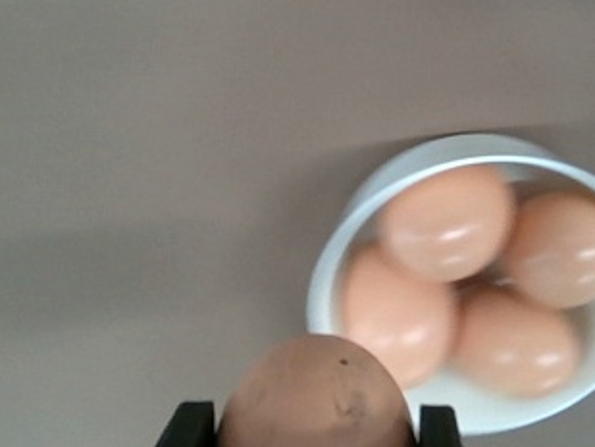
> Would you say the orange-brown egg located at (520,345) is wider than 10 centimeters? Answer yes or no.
no
